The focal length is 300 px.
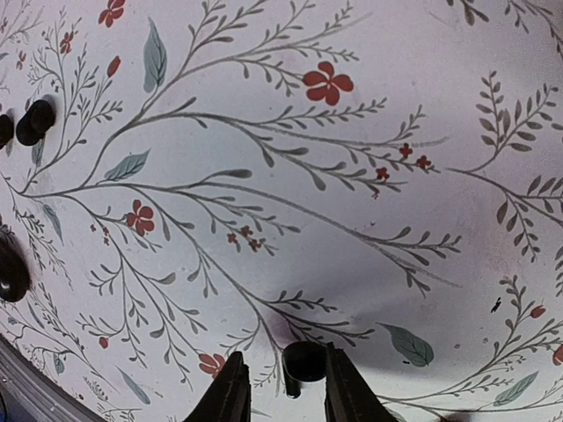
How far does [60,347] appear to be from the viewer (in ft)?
0.538

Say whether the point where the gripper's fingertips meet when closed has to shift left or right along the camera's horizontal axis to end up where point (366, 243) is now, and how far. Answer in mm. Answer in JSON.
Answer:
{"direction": "right", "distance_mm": 25}

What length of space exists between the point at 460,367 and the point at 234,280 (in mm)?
94

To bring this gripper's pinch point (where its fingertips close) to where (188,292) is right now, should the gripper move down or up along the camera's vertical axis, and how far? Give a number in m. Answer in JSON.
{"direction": "up", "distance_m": 0.019}

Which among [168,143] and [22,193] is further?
[22,193]

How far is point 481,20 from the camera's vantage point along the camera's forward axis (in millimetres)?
67

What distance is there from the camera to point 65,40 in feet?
0.361

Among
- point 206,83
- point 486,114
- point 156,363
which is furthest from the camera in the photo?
point 156,363

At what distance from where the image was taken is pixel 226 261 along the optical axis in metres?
0.106

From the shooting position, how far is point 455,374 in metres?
0.091

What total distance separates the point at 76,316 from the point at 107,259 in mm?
63

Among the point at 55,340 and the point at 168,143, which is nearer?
the point at 168,143

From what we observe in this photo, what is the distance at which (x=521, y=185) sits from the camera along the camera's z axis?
0.074m

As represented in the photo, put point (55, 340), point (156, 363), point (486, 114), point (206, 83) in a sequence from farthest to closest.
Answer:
point (55, 340) > point (156, 363) > point (206, 83) > point (486, 114)

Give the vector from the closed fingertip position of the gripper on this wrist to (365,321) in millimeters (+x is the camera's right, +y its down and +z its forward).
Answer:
(27, -13, 3)

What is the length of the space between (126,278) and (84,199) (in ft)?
0.141

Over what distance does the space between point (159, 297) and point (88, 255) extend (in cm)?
4.8

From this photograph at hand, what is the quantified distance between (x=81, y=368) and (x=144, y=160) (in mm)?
169

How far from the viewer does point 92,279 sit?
13.2 centimetres

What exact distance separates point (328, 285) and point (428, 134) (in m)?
0.058

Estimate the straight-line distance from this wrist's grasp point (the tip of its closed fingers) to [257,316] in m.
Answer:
0.022

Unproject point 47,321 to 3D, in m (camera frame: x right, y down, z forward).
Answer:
(-0.172, 0.082, 0.162)

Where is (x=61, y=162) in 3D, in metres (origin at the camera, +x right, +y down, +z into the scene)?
(-0.113, -0.024, 0.123)

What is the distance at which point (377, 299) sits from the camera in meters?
0.094

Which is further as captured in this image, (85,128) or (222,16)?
(85,128)

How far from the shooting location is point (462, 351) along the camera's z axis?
3.50 inches

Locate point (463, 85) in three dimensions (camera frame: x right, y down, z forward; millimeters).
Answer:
(54, -37, 74)
